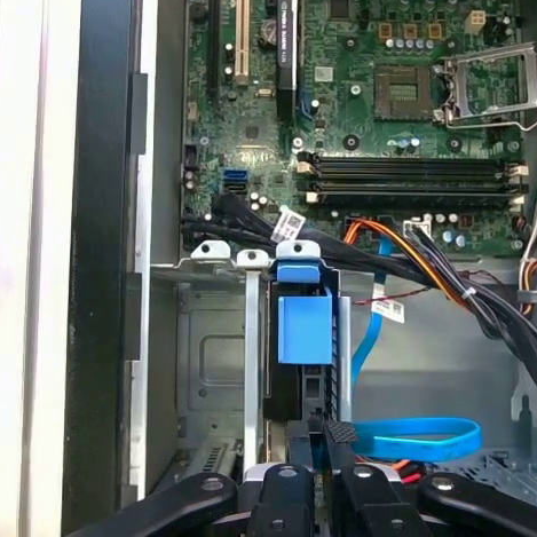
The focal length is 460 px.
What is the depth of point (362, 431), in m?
0.171
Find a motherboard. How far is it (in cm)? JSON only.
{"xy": [317, 91], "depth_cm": 32.9}
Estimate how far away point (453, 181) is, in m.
0.319
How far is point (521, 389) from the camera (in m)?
0.274
